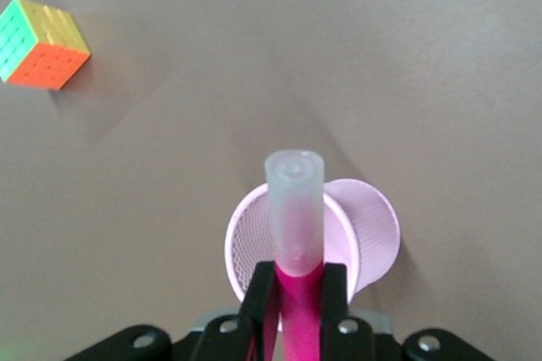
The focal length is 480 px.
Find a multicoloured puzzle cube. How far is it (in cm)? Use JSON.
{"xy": [36, 47], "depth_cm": 44.1}
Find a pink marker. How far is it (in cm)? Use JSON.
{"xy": [295, 171], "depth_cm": 13.0}
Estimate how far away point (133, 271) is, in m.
0.452
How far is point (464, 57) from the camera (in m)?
0.338
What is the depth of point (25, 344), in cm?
50.7
